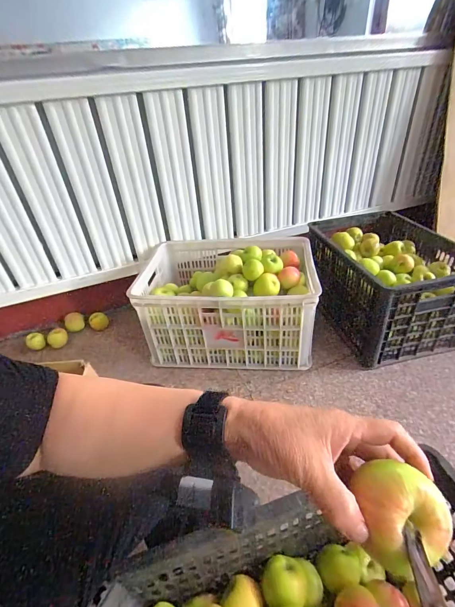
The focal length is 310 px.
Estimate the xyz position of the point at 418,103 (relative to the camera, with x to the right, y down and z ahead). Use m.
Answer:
(0.769, -0.804, 1.244)

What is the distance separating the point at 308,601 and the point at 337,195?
146.4cm

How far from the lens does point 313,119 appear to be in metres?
1.182

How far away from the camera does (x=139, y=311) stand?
0.900 metres

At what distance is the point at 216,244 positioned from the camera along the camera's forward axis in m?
1.131

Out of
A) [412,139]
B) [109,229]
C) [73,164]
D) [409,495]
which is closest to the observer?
[409,495]

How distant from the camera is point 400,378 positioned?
2.935ft

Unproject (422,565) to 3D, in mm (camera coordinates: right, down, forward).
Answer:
(116, 156, 183)

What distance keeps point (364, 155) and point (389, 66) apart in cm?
33.9

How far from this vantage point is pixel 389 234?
1.144 meters

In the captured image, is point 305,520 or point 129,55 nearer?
point 305,520

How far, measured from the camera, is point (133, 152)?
3.665ft

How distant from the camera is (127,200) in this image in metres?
1.135

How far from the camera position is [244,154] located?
4.383 ft

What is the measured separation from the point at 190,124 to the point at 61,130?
1.611 ft

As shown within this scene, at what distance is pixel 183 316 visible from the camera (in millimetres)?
895

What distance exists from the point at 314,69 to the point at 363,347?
2.943 feet

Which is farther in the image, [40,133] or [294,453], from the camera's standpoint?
[40,133]

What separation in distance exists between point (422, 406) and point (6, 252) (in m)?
1.342

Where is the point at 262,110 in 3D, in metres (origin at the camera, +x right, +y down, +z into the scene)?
(0.124, -0.679, 1.090)

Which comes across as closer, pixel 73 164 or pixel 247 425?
pixel 247 425

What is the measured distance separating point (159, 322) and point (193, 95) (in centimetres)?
76.9

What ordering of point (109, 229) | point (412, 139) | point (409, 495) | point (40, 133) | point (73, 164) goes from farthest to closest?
point (412, 139), point (109, 229), point (73, 164), point (40, 133), point (409, 495)
